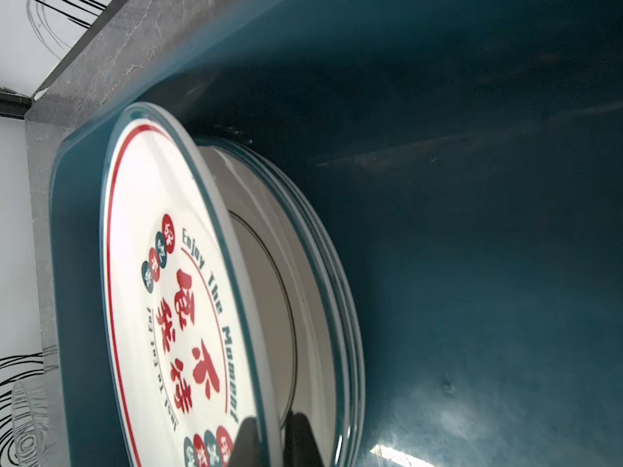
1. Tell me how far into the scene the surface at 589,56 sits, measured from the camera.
11.1 cm
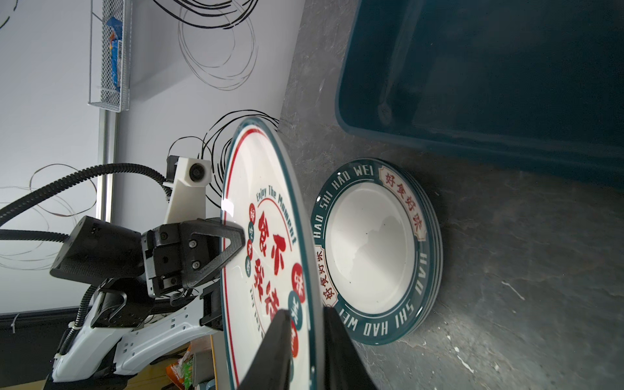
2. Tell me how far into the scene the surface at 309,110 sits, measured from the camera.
48.0 cm
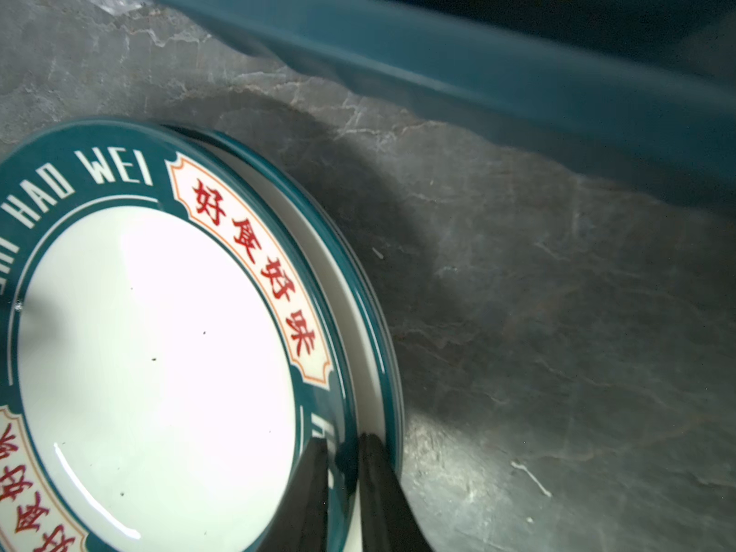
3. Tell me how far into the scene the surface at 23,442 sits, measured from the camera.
13.5 cm
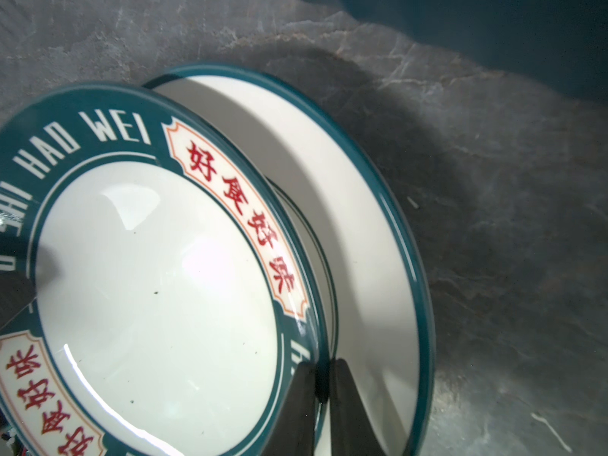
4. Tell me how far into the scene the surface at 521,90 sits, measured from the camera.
8.0 cm
